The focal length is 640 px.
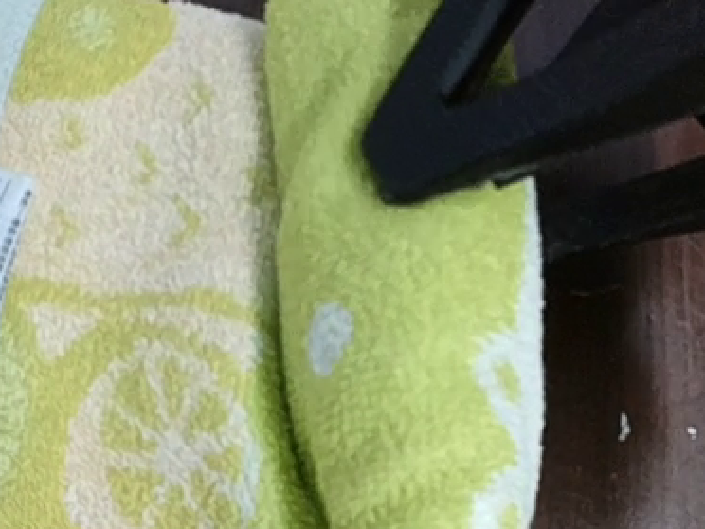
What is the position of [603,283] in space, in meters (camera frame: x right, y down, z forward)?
(0.060, 0.004, 0.144)

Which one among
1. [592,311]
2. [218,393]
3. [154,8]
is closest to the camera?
[218,393]

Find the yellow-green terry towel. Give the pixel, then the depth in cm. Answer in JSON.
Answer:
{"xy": [169, 368], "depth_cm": 9.7}

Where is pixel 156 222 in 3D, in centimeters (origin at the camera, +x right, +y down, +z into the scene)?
(-3.4, -0.7, 10.6)

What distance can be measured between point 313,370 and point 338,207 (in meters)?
0.024

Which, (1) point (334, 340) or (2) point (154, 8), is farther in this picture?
(2) point (154, 8)

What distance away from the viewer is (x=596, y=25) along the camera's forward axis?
124 millimetres

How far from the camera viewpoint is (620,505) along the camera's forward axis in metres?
0.121

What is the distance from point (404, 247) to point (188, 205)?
4.2cm

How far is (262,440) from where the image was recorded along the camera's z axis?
0.095m

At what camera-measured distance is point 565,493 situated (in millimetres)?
120

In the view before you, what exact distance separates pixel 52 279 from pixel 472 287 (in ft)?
0.218

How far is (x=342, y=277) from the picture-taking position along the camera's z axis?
0.089m

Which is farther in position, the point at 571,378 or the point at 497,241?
the point at 571,378

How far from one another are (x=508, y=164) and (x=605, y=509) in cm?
8.1

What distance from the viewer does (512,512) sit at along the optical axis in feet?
0.245

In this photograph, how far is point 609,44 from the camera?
0.238 ft

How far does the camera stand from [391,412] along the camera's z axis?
0.257 ft
